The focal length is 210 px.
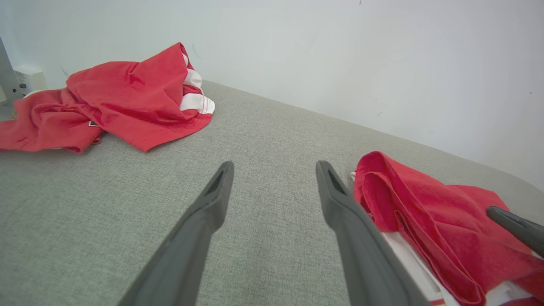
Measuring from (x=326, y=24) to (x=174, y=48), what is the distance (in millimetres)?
378

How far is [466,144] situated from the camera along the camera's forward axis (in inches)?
24.12

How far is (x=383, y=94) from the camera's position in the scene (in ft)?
1.88

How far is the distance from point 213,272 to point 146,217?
2.80 inches

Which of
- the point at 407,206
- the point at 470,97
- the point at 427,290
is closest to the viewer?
the point at 427,290

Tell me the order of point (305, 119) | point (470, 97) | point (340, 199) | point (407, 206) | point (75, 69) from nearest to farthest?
point (340, 199)
point (407, 206)
point (305, 119)
point (470, 97)
point (75, 69)

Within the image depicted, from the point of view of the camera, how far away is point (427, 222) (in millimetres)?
183

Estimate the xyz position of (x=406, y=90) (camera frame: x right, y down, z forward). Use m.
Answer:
(0.376, -0.152, 0.560)

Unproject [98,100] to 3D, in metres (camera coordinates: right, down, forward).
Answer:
(-0.192, -0.051, 0.230)

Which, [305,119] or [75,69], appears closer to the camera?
[305,119]

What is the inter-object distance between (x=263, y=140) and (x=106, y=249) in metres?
0.19

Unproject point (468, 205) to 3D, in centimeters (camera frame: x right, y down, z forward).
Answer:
(21.3, 6.4, 21.1)

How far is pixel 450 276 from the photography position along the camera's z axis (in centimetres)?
15.9

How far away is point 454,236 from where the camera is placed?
0.584 ft

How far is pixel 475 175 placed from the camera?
1.242 ft

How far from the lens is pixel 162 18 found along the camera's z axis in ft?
1.76

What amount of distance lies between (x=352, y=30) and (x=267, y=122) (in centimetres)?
36.9

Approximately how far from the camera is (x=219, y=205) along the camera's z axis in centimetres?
8.3

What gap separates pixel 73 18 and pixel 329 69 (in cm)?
72.8

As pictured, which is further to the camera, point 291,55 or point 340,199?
point 291,55

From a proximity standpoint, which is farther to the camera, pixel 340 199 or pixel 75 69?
pixel 75 69

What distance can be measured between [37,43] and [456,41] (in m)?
1.19

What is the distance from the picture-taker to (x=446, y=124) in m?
0.59
